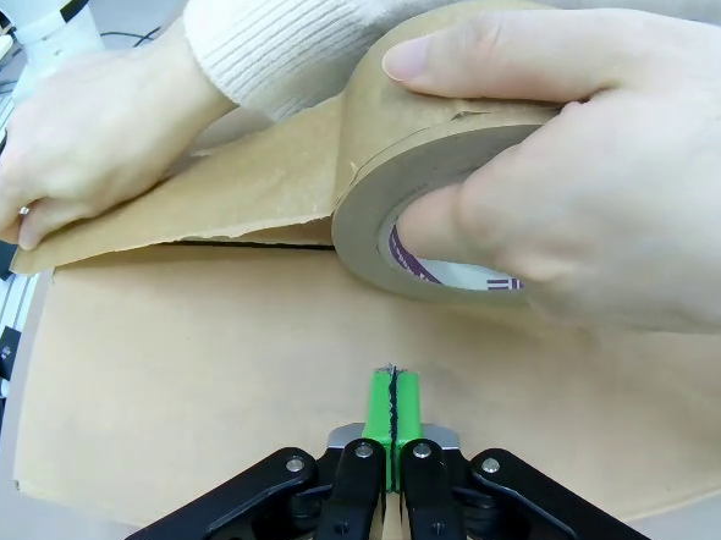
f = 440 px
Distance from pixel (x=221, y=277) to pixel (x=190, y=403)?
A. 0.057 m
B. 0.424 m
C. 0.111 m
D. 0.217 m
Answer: A
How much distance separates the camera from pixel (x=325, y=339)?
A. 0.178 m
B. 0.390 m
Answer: A
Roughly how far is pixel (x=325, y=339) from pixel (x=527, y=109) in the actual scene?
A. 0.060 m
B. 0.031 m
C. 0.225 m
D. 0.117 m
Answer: D
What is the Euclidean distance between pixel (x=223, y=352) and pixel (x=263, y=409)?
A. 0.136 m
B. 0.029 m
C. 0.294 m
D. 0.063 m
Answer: B
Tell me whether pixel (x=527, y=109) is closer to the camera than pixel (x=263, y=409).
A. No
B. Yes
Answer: B
